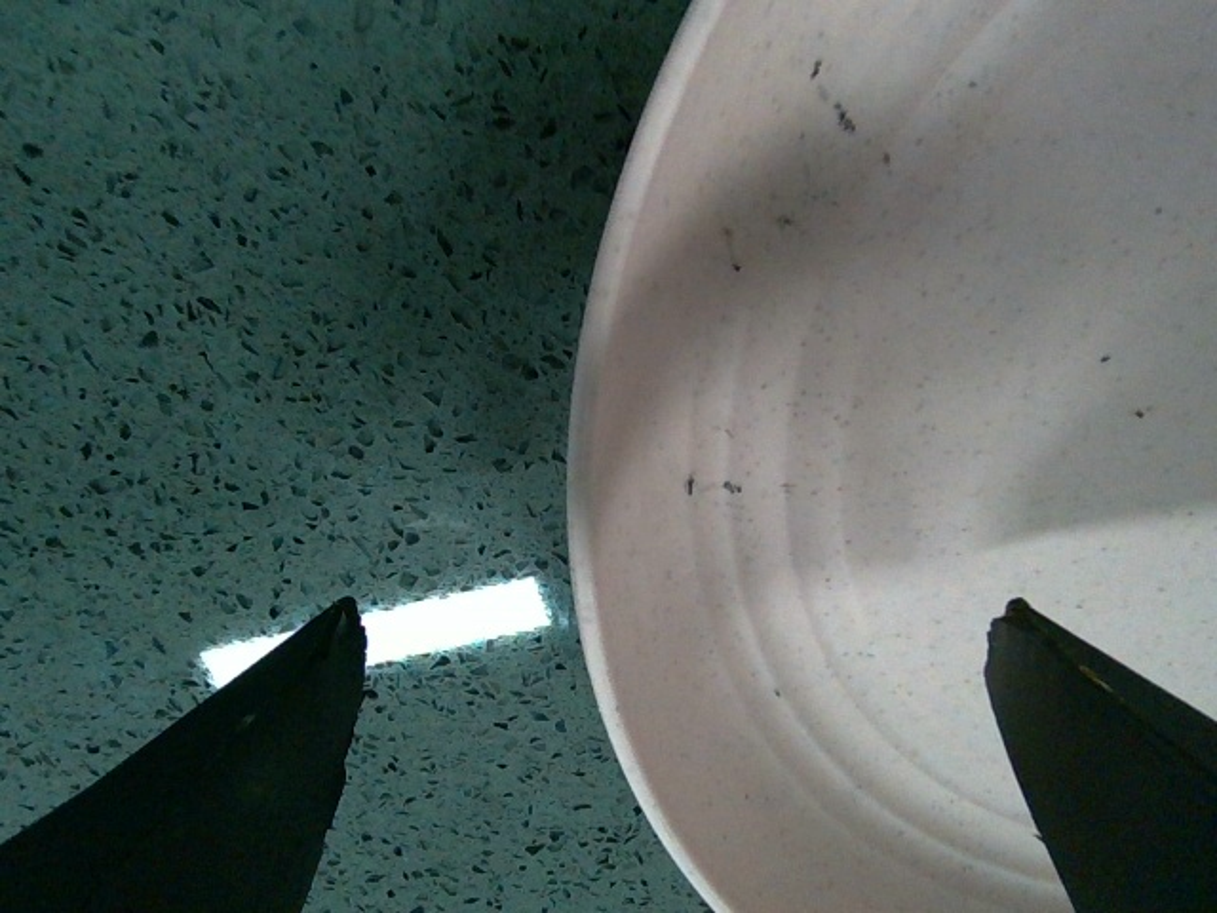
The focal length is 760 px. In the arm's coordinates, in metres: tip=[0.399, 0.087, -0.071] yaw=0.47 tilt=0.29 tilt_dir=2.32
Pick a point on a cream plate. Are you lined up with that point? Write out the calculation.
Cream plate: pixel (898, 381)
Where the gripper would land: (673, 615)
Gap right in the image: about 0.032 m
Gap up in the image: about 0.031 m
Image right, in the arm's axes = (cos(yaw), sin(yaw)) = (cos(0.47), sin(0.47)) = (0.892, 0.453)
Image up, in the arm's axes = (-sin(yaw), cos(yaw)) = (-0.453, 0.892)
Move = gap right * image right + gap up * image up = 0.032 * (0.892, 0.453) + 0.031 * (-0.453, 0.892) = (0.015, 0.042) m
Goal = tip + move = (0.399, 0.087) + (0.015, 0.042) = (0.414, 0.129) m
Length of the move = sqrt(0.015^2 + 0.042^2) = 0.045 m
Lined up (within 0.02 m)? 0.045 >= 0.02, so no
